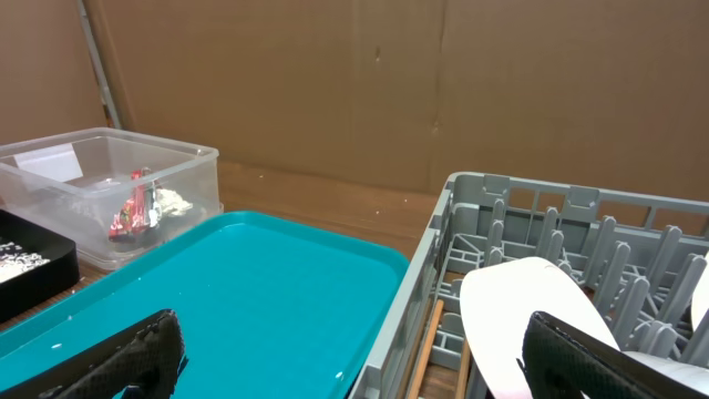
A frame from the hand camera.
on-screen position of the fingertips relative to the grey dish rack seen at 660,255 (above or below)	below
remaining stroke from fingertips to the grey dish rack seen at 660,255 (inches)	9.3
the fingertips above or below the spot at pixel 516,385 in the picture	above
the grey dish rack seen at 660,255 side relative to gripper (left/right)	right
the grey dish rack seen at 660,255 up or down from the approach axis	down
